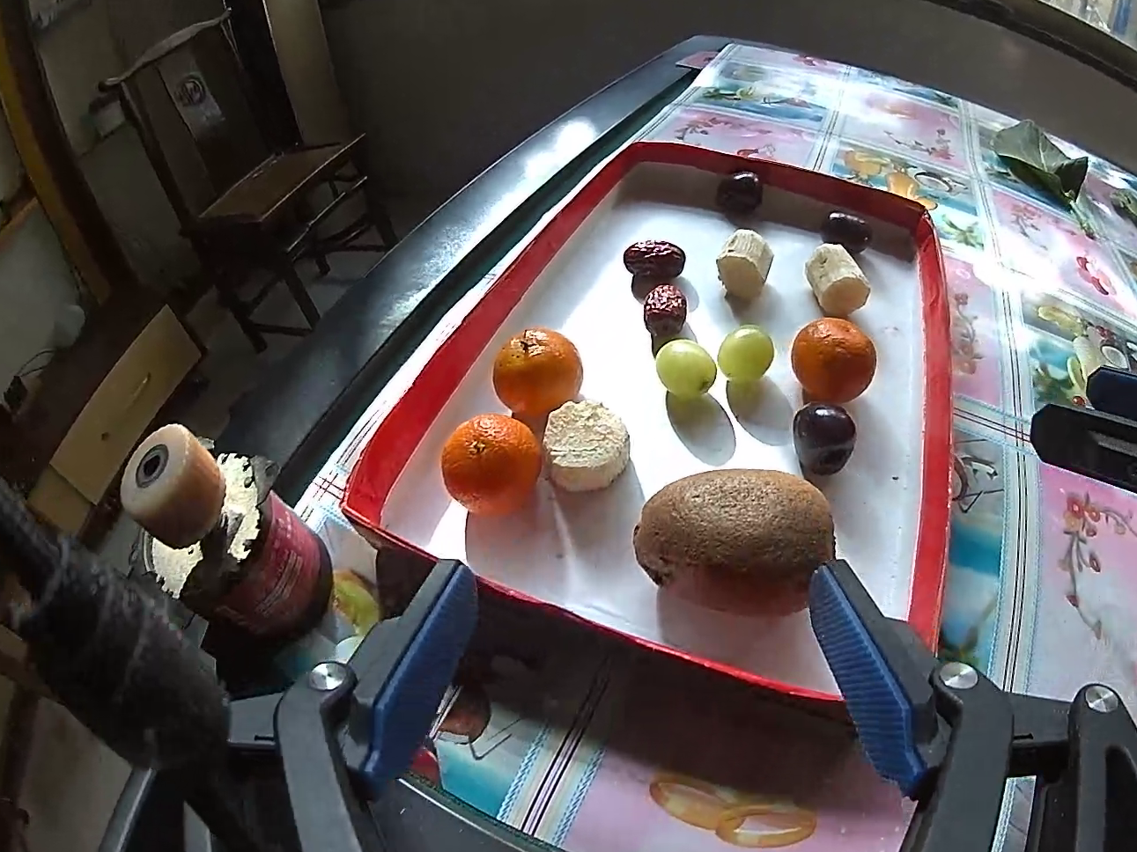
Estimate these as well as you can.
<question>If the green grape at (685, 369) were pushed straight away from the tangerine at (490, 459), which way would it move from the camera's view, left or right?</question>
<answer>right</answer>
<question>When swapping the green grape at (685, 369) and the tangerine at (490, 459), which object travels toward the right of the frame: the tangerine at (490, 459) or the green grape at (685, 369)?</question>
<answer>the tangerine</answer>
